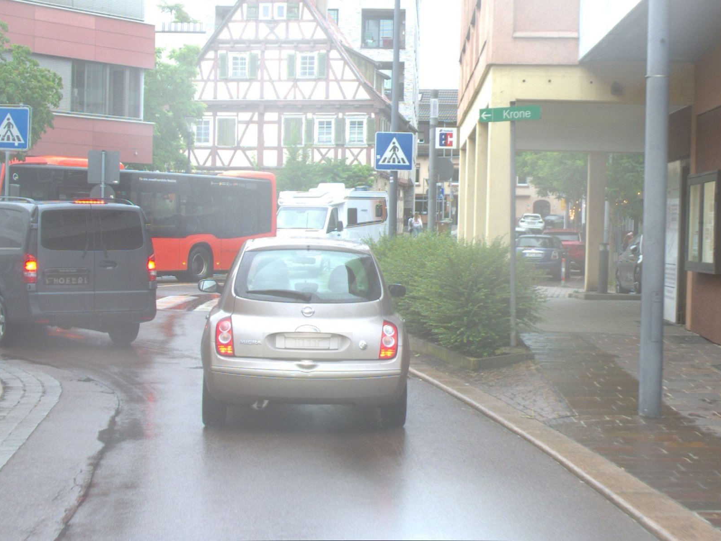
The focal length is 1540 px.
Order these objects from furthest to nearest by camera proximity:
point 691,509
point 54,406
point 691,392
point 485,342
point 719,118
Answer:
point 719,118 → point 485,342 → point 691,392 → point 54,406 → point 691,509

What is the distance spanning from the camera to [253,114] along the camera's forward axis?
233ft

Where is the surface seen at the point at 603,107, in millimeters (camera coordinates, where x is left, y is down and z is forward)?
(-3332, -2231, 21186)

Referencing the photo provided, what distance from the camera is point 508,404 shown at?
1417 centimetres

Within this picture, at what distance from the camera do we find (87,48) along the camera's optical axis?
44445mm

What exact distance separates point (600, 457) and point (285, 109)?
6056cm

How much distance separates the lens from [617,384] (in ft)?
47.8

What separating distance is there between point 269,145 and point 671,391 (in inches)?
2264

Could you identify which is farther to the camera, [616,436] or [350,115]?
[350,115]

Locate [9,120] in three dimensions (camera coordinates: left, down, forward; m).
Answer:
(6.35, -2.70, 27.97)

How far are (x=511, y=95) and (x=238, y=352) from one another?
368 inches

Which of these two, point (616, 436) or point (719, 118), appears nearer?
point (616, 436)

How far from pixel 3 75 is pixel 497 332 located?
50.9ft

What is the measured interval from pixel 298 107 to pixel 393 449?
5951 centimetres

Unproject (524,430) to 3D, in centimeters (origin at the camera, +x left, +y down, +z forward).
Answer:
(-131, 127, 1231)

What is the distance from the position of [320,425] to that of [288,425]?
16.6 inches

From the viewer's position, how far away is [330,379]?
11.7m

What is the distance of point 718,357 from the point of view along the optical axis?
56.7 ft

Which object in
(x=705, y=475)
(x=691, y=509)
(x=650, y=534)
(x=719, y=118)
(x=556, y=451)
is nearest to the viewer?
(x=650, y=534)

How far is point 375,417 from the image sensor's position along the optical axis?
11.9 metres

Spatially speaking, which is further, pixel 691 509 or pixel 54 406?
pixel 54 406

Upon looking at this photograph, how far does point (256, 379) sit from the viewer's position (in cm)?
1166

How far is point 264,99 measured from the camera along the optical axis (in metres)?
70.6
